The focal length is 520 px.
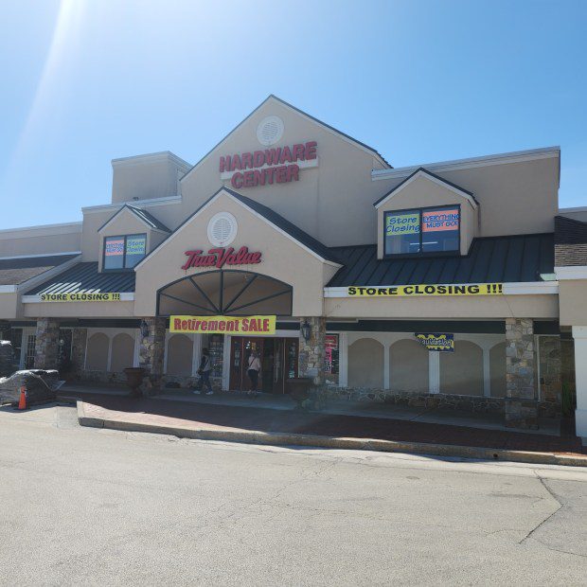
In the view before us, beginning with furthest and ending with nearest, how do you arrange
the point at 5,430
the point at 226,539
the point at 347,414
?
the point at 347,414
the point at 5,430
the point at 226,539

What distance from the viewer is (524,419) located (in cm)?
1364

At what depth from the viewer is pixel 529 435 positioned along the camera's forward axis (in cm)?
1292

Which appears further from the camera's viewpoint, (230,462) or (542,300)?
(542,300)

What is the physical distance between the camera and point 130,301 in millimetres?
19625

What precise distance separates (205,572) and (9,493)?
4.12 meters

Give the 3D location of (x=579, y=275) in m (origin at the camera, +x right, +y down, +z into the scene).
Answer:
(6.97, -0.43, 12.76)

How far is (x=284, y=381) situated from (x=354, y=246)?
586 cm

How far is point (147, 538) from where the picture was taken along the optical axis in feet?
19.3

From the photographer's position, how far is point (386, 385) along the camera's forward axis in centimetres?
1842

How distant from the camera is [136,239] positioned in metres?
22.2

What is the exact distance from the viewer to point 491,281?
14.3 m

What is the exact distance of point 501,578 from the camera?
501 centimetres

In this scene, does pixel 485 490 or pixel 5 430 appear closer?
pixel 485 490

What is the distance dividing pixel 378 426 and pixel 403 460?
302cm

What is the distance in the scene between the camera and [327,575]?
502 centimetres

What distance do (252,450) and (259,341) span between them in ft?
30.7

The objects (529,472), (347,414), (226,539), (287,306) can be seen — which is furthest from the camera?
(287,306)

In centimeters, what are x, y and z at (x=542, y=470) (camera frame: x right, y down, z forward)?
(480, 341, 1012)

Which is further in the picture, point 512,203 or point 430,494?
point 512,203

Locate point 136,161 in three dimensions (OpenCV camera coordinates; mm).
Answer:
(-7779, -6557, 26031)

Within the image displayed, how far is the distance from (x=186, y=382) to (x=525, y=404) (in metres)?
13.4

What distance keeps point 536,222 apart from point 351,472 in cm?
1128
